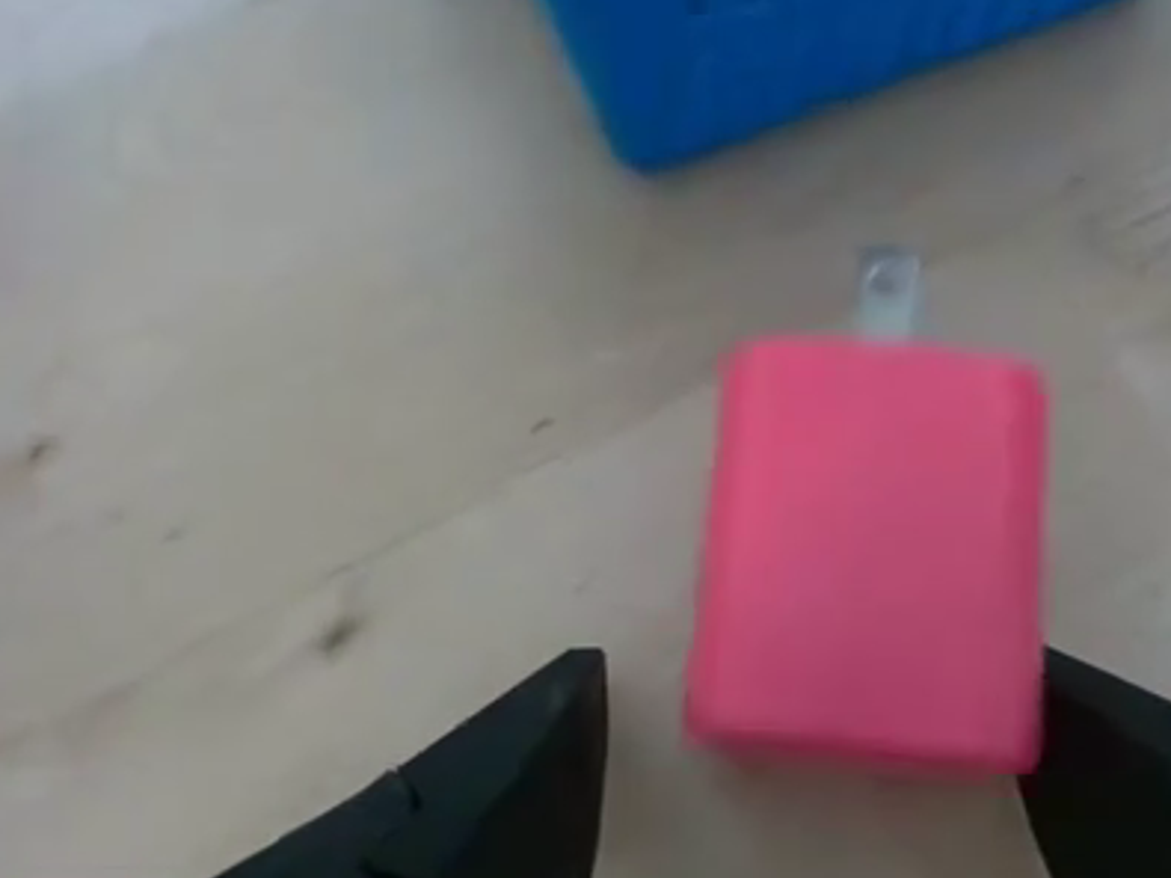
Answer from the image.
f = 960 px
Query: Please tell me the depth of the blue bin as seen from the camera. Use millimeters.
Result: 116 millimeters
Query: From the camera, how far is the pink charger in millimeters?
Result: 85 millimeters
Query: What gripper opening do I need for the pink charger in millimeters?
Result: 30 millimeters
